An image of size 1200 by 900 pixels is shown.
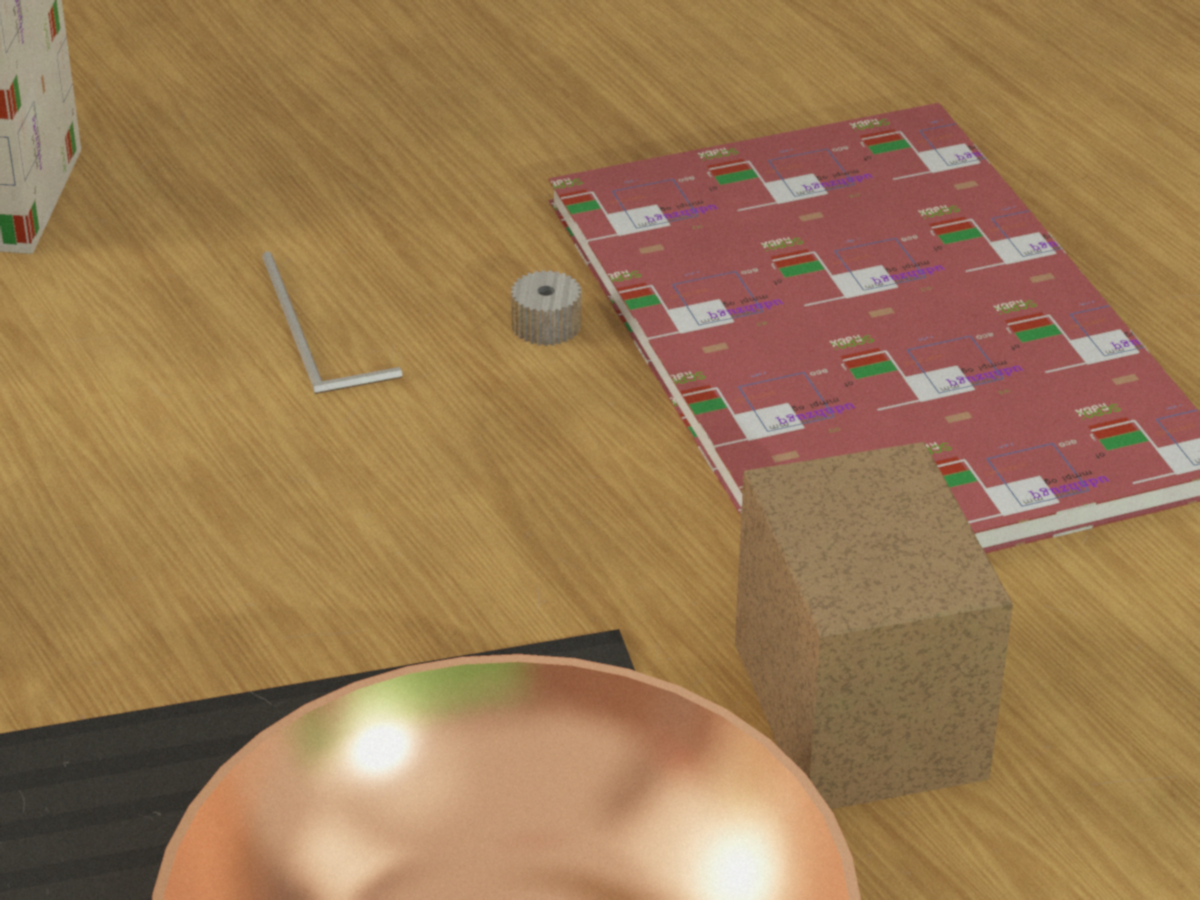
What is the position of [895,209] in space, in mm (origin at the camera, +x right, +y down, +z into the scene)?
(109, -89, 1038)

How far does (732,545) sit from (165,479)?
19.0cm

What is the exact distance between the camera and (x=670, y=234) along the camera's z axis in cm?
102.4

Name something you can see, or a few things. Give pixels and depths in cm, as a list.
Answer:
- gear [546,308]: 98.1 cm

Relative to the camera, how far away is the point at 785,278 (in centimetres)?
100.3

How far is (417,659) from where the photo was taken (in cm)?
86.5

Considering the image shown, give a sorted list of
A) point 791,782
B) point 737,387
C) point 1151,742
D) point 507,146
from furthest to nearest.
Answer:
point 507,146
point 737,387
point 1151,742
point 791,782

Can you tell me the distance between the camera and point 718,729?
781 millimetres

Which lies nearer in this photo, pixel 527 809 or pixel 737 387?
pixel 527 809

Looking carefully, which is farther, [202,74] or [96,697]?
[202,74]

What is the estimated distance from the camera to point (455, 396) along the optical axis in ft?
3.17

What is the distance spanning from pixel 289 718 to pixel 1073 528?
0.919 feet

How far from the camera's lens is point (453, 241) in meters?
1.04

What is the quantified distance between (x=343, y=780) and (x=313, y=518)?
149mm

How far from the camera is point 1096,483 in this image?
91.5cm

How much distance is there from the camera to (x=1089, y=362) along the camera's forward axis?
3.169 feet

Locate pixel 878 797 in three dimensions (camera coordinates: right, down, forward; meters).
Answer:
(0.081, 0.101, 0.818)

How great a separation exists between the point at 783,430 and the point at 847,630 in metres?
0.17
